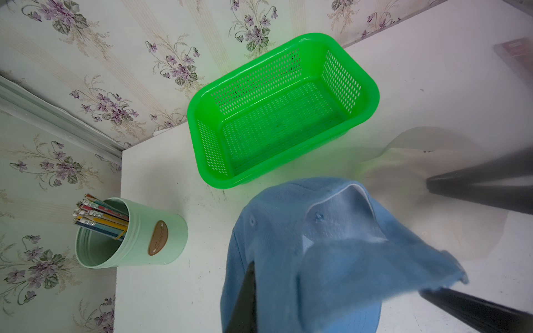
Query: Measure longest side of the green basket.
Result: 37.3 cm.
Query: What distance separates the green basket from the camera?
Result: 50.1 cm.
